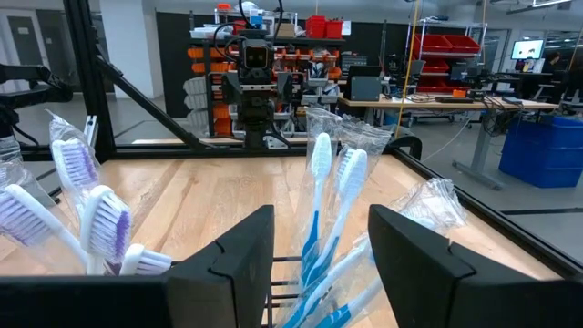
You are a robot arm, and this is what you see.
Input: please estimate depth for the point at <328, 76>
(in metres)
Output: 2.29
Input: Between the point at <535, 95> and the point at <534, 32>, what's closest to the camera?
Output: point at <535, 95>
Input: Would you say the point at <206, 67> or the point at <223, 207> is farther from the camera?
Output: point at <206, 67>
Input: Checking: how far is the point at <205, 262> from my camera right now (metres)?
Output: 0.06
Input: How far away from the viewer does the point at <125, 201> sit (metres)?
Output: 0.51
Input: What is the distance between the point at <205, 262> and the point at <535, 95>, measured point to point (metres)?
Output: 4.90
